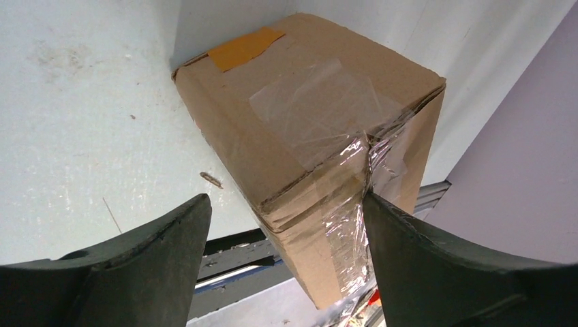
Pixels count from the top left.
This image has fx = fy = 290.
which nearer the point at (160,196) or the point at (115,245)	the point at (115,245)
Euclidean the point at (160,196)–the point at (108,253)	15.9 centimetres
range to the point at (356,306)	89.3 centimetres
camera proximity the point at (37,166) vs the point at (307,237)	the point at (307,237)
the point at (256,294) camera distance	42.8 centimetres
